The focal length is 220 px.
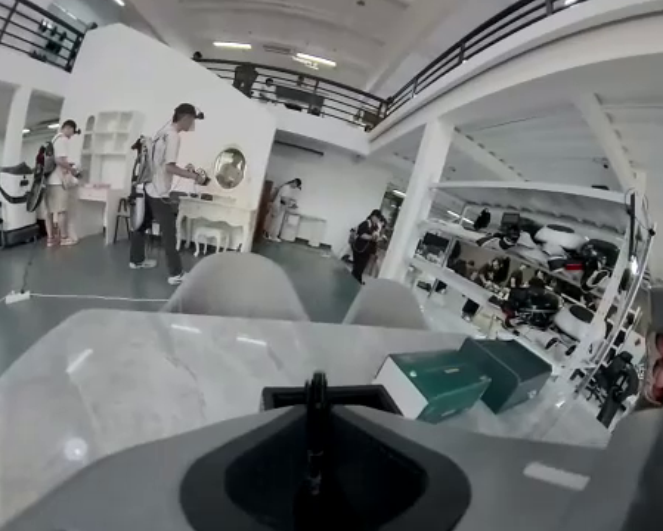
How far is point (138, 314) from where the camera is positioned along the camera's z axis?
31.3 cm

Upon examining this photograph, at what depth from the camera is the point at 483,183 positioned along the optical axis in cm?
167.5

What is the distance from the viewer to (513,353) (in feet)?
1.43

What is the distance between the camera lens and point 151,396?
19.1 cm

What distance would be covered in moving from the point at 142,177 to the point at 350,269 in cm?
405.4

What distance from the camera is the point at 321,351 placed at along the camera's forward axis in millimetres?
386

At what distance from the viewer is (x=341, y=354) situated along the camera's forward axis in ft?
1.29

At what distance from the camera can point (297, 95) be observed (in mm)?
4505

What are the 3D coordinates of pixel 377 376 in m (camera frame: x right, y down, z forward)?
(0.070, 0.164, 0.302)

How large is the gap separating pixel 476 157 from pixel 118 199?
5373 mm

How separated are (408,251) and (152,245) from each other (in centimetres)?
361.6

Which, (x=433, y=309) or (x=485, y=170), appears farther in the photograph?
(x=485, y=170)

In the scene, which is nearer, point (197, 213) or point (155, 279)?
point (155, 279)

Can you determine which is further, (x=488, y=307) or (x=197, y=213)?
(x=197, y=213)

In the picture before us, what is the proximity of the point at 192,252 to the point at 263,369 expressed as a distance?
3.29 m

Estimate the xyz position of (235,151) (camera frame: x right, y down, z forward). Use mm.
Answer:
(-1371, -1716, 2990)

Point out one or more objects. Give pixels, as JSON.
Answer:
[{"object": "square black pen holder", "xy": [362, 398]}]

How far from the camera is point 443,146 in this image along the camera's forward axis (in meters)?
2.46
